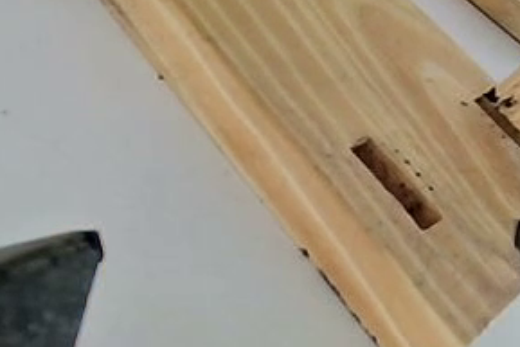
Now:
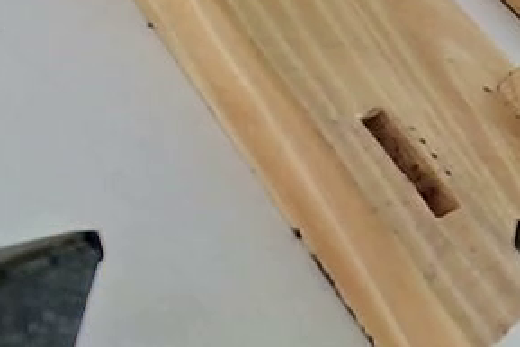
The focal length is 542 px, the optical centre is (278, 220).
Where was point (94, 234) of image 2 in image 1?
on the gripper
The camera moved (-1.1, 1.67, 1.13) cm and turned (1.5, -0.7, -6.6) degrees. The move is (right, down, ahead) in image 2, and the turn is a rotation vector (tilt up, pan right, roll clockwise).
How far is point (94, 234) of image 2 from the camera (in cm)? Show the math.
In image 1: it moves with the camera, so can't triangulate
Depth by eye ≈ 9.3 cm
